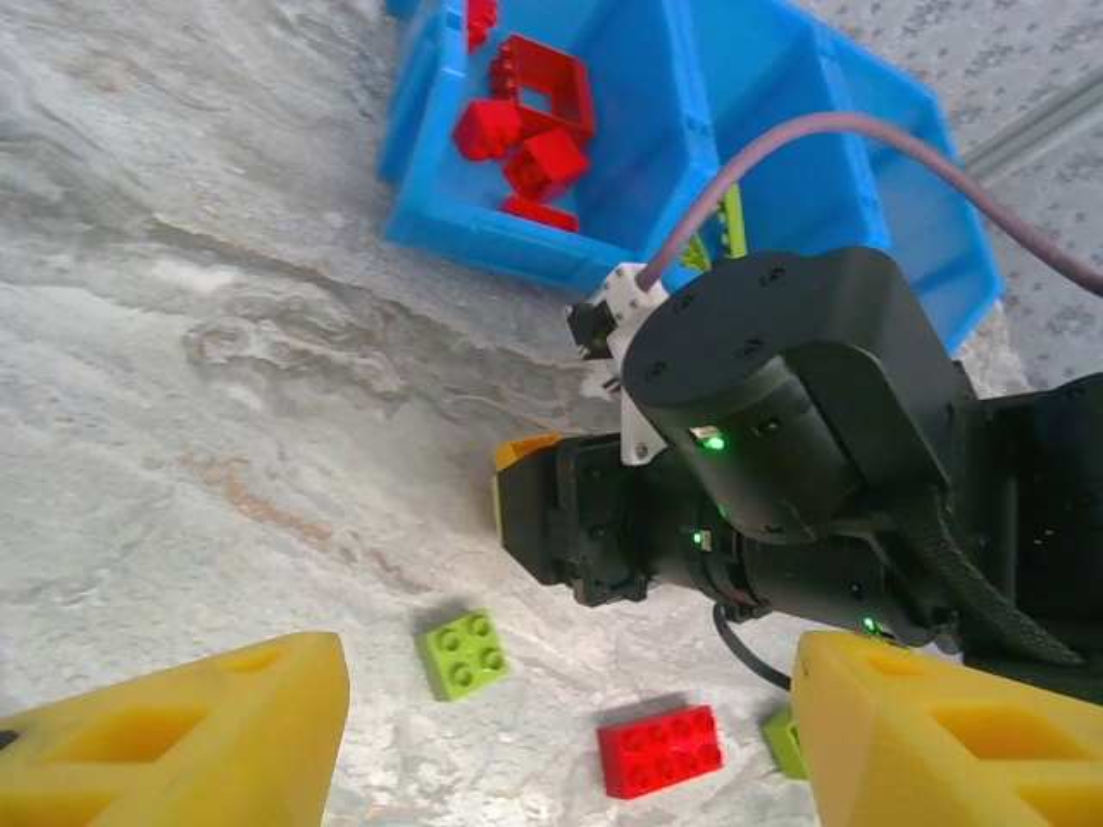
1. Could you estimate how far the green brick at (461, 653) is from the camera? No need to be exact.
About 303 mm
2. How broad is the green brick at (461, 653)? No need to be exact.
About 34 mm
